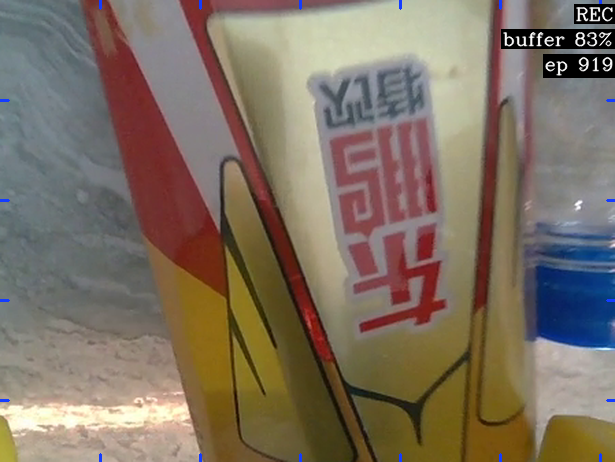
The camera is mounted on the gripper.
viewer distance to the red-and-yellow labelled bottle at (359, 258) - 69mm
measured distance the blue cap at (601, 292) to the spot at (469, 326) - 55mm
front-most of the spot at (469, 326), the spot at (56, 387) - the spot at (469, 326)
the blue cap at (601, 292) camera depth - 115mm
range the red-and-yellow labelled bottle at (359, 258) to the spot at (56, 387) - 89mm
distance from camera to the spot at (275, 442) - 77mm
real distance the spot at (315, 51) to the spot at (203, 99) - 14mm
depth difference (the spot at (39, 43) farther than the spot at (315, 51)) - 48mm
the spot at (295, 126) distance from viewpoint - 63mm
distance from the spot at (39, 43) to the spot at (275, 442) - 93mm
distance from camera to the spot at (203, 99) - 63mm
